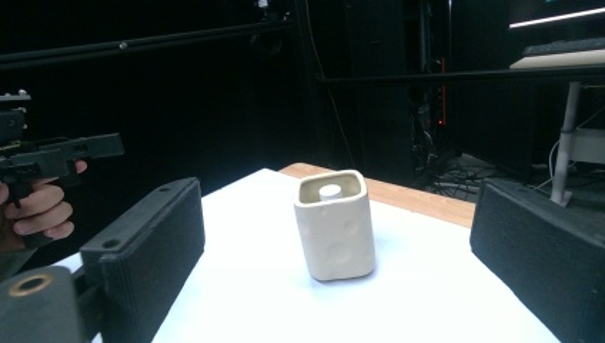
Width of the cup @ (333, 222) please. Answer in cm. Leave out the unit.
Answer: 7.9
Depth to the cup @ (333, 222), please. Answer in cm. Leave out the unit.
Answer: 32.6
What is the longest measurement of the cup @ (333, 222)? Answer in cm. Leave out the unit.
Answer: 12.7
